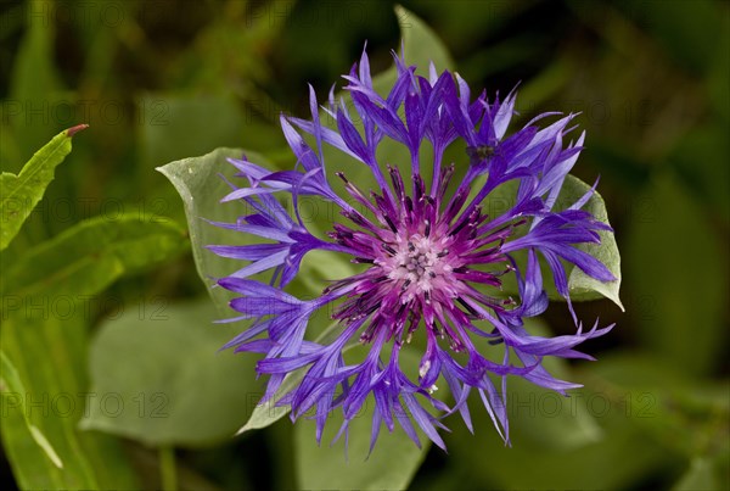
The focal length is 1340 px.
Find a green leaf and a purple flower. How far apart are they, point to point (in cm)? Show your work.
Green leaf: at (170, 377), depth ≈ 24.9 cm
Purple flower: at (415, 255), depth ≈ 20.0 cm
Difference in the image plane ≈ 4.9 cm
Depth difference = 24.9 - 20.0 = 4.9 cm
Total distance = sqrt(difference in the image plane^2 + depth difference^2) = sqrt(4.9^2 + 4.9^2) = 6.9 cm
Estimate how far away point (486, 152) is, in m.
0.189
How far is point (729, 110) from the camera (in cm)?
28.0
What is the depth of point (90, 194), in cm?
29.0
